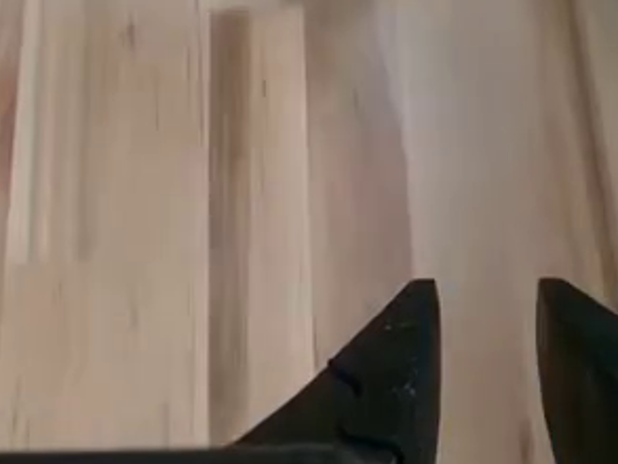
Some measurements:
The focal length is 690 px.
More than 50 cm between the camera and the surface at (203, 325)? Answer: no
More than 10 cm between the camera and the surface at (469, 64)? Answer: yes
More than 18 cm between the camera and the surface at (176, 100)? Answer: yes
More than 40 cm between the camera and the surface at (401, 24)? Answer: no
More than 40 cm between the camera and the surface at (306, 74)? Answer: no
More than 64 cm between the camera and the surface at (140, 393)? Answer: no
